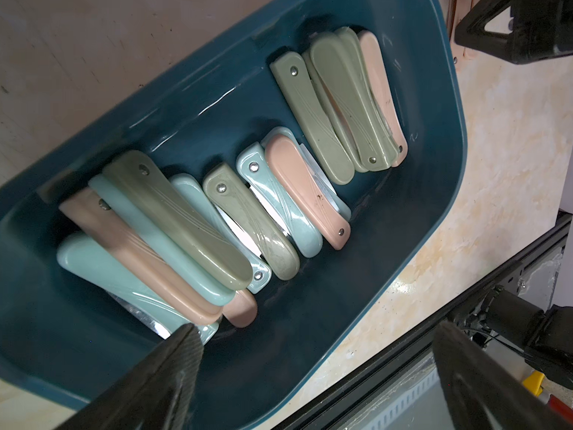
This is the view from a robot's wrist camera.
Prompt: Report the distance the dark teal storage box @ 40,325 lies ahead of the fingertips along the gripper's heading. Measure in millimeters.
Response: 5 millimeters

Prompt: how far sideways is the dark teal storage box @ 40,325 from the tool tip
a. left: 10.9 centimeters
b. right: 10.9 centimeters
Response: a.

